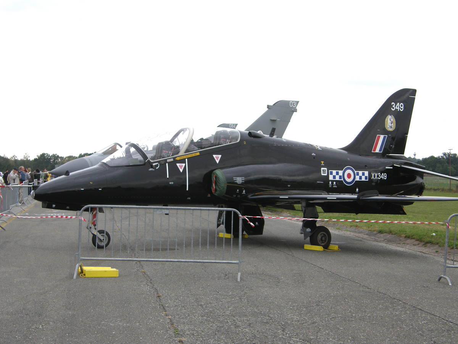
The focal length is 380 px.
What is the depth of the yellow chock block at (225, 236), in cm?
1049.2
